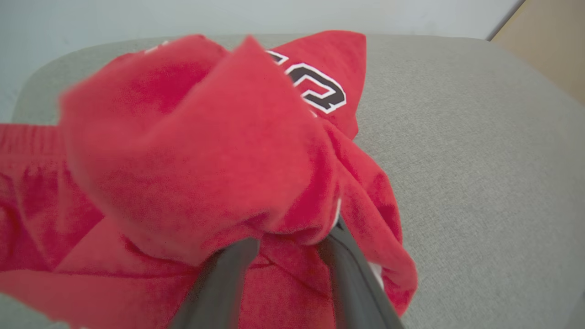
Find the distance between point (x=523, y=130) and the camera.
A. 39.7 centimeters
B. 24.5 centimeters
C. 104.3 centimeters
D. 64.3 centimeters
B. 24.5 centimeters
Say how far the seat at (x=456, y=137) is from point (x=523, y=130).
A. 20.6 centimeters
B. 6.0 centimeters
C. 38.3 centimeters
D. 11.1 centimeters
D. 11.1 centimeters
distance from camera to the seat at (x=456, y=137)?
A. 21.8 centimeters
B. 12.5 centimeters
A. 21.8 centimeters
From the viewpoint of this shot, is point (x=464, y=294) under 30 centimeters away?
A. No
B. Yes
B. Yes
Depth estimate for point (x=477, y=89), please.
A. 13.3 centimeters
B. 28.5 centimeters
B. 28.5 centimeters
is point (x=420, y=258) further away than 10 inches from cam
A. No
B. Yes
A. No
